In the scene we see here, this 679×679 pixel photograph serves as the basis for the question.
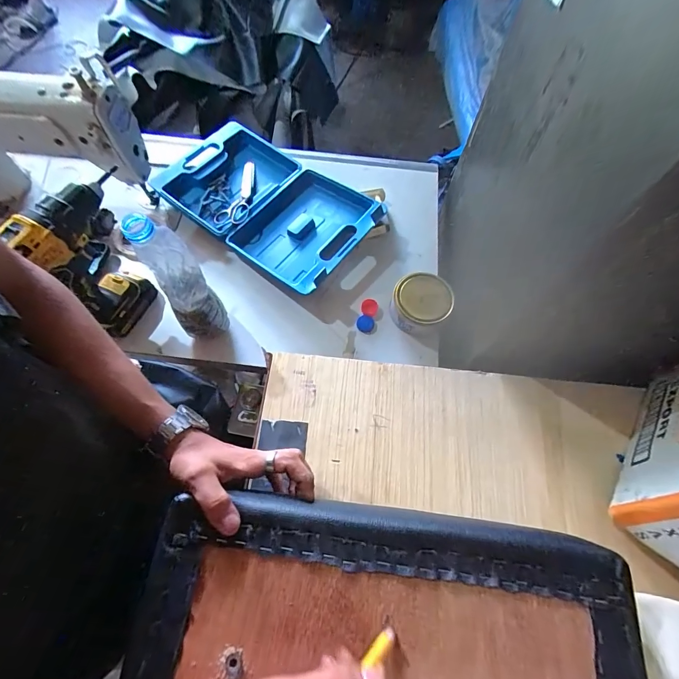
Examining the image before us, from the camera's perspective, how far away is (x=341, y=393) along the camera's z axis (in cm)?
49.3

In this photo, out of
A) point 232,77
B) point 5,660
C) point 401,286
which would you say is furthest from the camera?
point 232,77

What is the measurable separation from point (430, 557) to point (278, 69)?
139.3 cm

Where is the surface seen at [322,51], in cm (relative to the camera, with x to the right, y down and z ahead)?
(-5.4, -90.7, 112.5)

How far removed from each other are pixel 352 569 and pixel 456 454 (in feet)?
0.691

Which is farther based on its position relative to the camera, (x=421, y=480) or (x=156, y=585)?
(x=421, y=480)

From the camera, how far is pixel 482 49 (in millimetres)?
1796

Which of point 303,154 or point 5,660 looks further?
point 303,154

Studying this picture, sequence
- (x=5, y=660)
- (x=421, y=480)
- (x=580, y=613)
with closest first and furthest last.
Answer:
(x=5, y=660), (x=580, y=613), (x=421, y=480)

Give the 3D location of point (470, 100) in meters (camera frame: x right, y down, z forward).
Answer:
(0.765, -1.392, 2.090)

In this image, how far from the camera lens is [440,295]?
619 mm

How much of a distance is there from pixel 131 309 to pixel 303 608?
51.6 centimetres

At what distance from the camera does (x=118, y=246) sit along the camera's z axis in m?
0.673

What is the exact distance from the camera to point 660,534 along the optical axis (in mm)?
373

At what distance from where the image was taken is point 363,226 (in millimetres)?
659

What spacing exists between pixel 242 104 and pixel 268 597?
1.242 metres

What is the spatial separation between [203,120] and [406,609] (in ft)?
4.447

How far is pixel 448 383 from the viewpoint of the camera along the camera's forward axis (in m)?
0.494

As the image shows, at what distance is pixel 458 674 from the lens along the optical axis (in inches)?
11.07

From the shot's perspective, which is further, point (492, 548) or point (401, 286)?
point (401, 286)

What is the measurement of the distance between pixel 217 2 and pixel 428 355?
1287mm

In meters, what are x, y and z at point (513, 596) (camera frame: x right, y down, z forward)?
(0.147, 0.218, 0.302)

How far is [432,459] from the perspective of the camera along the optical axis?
1.507 feet
